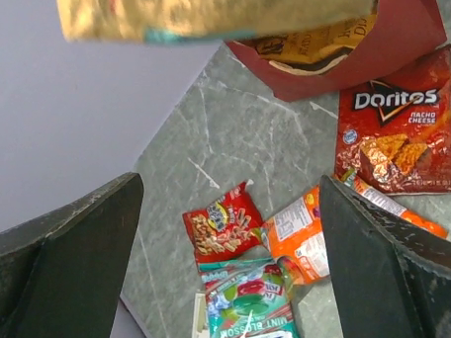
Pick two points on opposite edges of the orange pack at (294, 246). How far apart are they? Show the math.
Actual span ≈ 11.4 cm
Endpoints: (289, 205), (299, 283)
Span in the image = √((299 - 289)² + (283 - 205)²) = 79 px
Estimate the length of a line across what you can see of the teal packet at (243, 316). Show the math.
Actual span ≈ 12.1 cm
Endpoints: (208, 321), (291, 311)
Span in the image = √((291 - 208)² + (321 - 311)²) = 84 px
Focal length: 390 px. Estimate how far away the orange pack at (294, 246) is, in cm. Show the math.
Distance = focal length · actual span / span in the image = 390 · 11.4 / 79 = 56.3 cm
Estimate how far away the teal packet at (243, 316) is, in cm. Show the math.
Distance = focal length · actual span / span in the image = 390 · 12.1 / 84 = 56.2 cm
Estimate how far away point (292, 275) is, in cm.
55.4
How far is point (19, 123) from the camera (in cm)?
65.4
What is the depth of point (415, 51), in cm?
57.3
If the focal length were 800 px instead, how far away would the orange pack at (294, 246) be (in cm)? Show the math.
Distance = focal length · actual span / span in the image = 800 · 11.4 / 79 = 115.4 cm
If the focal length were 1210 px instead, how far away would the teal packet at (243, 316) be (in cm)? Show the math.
Distance = focal length · actual span / span in the image = 1210 · 12.1 / 84 = 174.3 cm
